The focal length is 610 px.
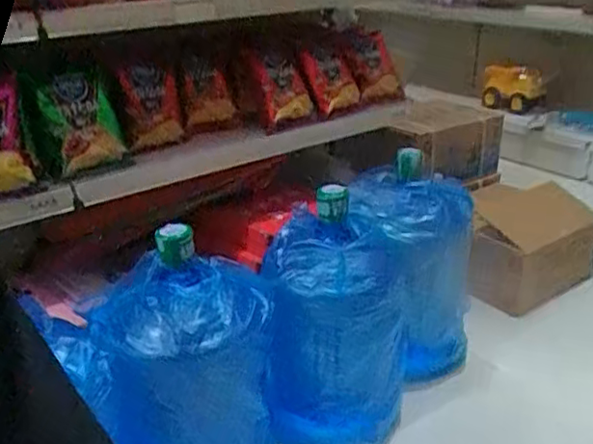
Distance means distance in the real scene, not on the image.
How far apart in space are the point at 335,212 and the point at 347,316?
0.19 metres

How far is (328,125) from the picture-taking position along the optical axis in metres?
1.37

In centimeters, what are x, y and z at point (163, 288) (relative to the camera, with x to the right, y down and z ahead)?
(-20.8, 10.4, 94.8)

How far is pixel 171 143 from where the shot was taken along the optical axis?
133.6 cm

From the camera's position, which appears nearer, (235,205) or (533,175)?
(235,205)

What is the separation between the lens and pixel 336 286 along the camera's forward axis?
1.03 metres

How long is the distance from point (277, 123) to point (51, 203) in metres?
0.53

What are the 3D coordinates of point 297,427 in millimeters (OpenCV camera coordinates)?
(2, 400, 1181)

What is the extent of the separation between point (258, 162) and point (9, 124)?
1.794 ft

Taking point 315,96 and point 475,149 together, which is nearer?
point 315,96

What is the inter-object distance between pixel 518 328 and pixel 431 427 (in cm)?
129.6

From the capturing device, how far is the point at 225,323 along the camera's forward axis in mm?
924

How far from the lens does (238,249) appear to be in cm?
144.3

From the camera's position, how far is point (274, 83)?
1.38m

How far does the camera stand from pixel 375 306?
105.3 centimetres

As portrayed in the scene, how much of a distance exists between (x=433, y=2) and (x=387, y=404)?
77.35 inches

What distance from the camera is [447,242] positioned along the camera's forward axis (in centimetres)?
124.7

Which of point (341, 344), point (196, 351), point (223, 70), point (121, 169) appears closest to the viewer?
point (196, 351)

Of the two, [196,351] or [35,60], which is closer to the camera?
[196,351]

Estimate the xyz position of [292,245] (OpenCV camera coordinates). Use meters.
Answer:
(-0.007, 0.042, 1.095)

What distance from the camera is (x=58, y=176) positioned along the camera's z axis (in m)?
1.13

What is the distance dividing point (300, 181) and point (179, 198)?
0.30 m

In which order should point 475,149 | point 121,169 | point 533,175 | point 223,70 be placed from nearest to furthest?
1. point 121,169
2. point 223,70
3. point 475,149
4. point 533,175
